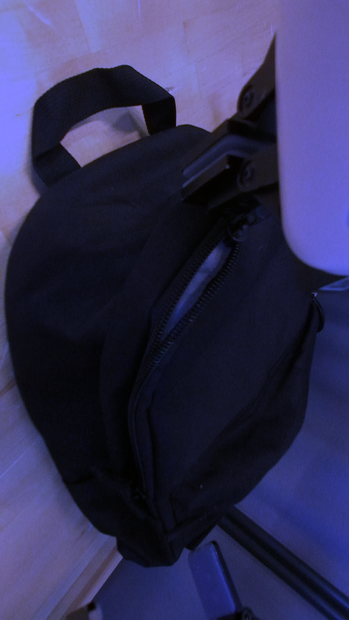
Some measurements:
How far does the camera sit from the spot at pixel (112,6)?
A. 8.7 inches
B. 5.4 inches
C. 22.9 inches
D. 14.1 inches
A
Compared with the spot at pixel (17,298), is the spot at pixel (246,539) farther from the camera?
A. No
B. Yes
B
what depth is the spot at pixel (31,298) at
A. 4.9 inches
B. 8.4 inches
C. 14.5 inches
B
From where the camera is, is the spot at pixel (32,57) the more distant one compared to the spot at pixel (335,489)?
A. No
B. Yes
A
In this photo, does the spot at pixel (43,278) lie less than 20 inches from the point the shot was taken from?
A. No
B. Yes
B
